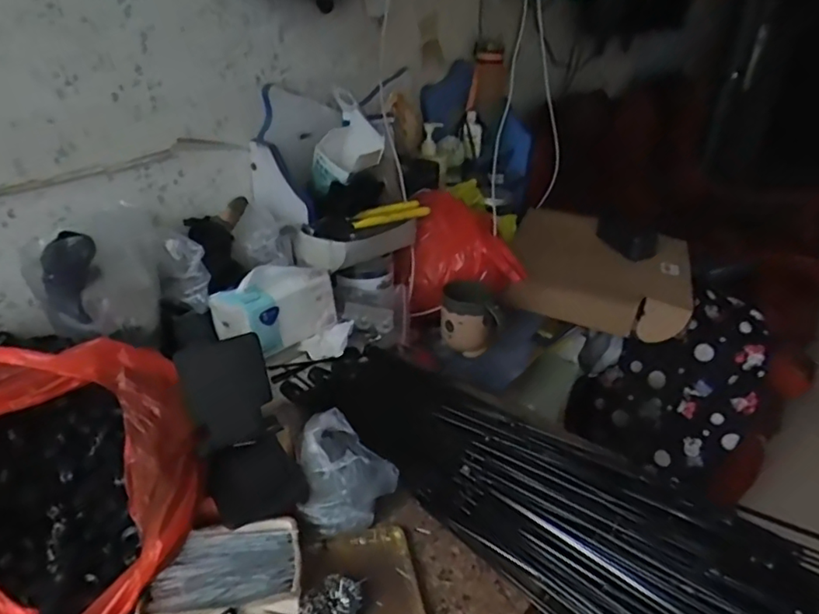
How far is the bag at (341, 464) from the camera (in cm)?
59.6
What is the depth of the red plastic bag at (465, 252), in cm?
94.5
